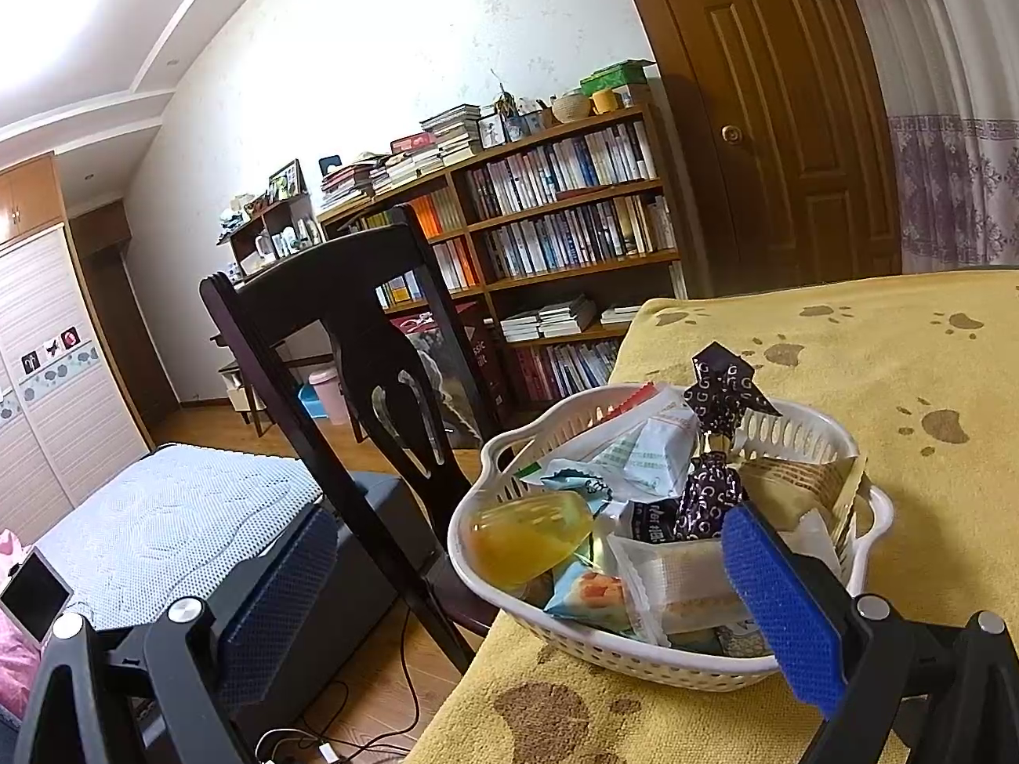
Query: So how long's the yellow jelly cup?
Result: 5 cm end to end.
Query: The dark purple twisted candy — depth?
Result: Looks like 17 cm.
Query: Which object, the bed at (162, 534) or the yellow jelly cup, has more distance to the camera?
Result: The bed sits farther back.
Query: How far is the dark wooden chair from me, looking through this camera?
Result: That's 66 cm.
